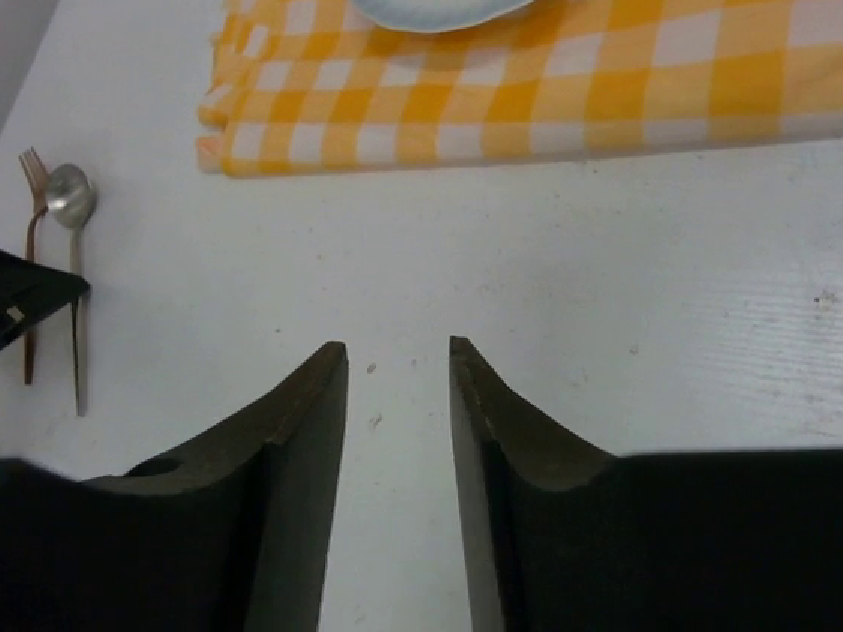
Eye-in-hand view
Considering the cloth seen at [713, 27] and the spoon, the one nearest the gripper tips turns out to be the cloth.
